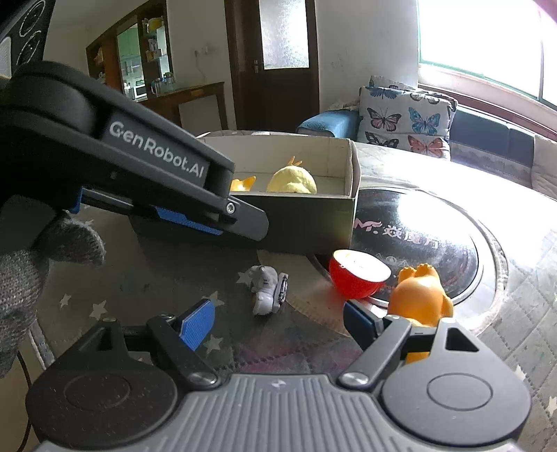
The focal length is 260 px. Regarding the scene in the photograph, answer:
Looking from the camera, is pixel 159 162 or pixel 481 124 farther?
pixel 481 124

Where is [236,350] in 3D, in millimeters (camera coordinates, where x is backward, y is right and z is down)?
(-187, -32, 86)

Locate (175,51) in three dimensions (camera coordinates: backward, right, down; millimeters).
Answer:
(-2064, -1091, -2013)

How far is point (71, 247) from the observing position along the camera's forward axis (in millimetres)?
79

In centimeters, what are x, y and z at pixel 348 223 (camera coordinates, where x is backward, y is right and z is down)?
(-23.3, 6.5, -1.6)

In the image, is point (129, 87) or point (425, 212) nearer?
point (425, 212)

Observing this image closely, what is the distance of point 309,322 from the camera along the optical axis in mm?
204

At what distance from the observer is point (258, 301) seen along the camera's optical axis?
0.643 feet

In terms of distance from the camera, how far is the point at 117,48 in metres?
2.605

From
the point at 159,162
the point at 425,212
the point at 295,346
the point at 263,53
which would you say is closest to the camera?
the point at 159,162

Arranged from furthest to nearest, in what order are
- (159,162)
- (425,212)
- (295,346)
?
(425,212), (295,346), (159,162)

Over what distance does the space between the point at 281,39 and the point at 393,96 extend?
54.91 inches

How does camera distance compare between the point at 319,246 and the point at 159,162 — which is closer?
the point at 159,162

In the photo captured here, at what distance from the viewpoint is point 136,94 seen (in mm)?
3400

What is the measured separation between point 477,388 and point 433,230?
0.301 m

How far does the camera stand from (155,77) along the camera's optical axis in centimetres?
250.6

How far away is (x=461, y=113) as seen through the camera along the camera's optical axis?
4.143 ft

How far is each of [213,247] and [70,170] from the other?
0.234 m

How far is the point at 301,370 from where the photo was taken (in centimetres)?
17.0

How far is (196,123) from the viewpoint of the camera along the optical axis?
2525 mm

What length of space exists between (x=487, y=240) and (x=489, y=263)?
5.0 centimetres

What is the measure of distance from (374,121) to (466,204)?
1.299 metres

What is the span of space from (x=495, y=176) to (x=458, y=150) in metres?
1.286
